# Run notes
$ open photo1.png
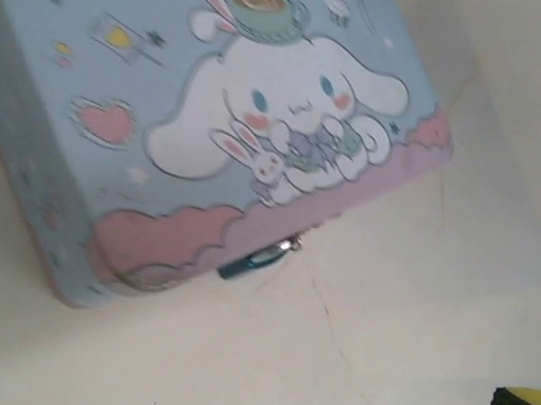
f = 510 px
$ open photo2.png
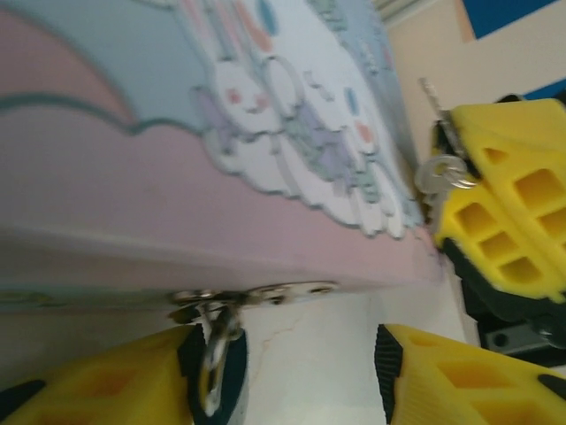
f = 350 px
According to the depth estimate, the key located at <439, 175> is 10.9 centimeters from the camera.
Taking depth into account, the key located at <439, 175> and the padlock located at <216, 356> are 8.4 centimeters apart.
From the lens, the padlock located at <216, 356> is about 7.6 centimeters away.
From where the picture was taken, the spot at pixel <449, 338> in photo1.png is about 31.5 centimeters away.
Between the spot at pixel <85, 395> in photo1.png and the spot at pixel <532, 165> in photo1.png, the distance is 39.3 centimeters.
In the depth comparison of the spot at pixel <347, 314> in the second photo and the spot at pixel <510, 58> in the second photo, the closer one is the spot at pixel <347, 314> in the second photo.
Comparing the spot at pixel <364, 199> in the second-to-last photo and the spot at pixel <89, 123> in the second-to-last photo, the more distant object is the spot at pixel <364, 199> in the second-to-last photo.
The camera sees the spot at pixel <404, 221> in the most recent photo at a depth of 9.5 centimeters.
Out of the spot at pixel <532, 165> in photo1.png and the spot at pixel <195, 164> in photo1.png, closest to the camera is the spot at pixel <195, 164> in photo1.png.
